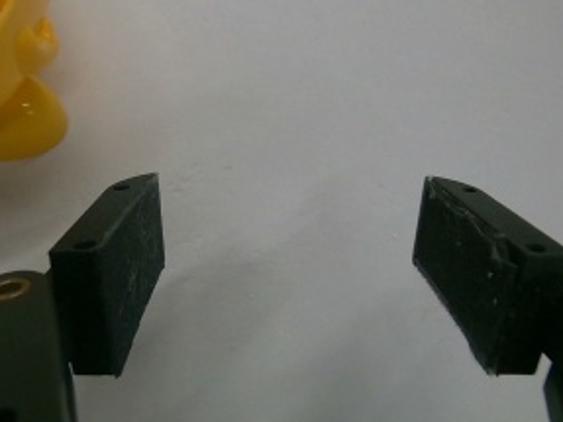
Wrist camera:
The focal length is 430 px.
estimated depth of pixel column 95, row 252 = 0.071 metres
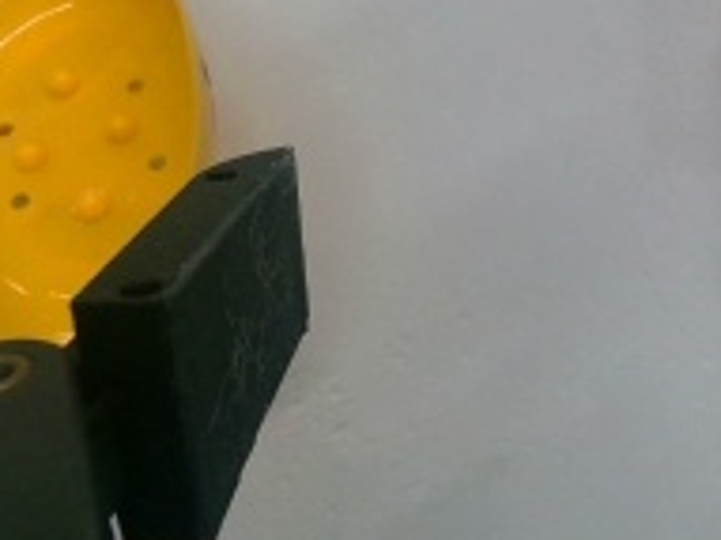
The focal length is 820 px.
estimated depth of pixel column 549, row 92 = 0.233 metres
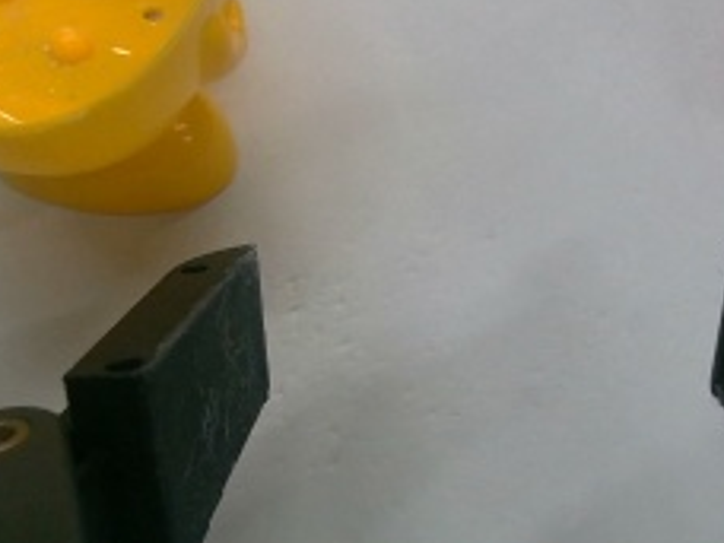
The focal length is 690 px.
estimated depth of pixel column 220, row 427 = 0.091 metres
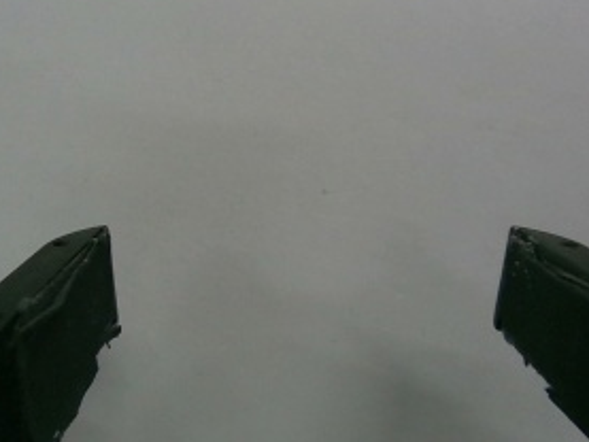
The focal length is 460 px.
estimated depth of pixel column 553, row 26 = 0.217 metres
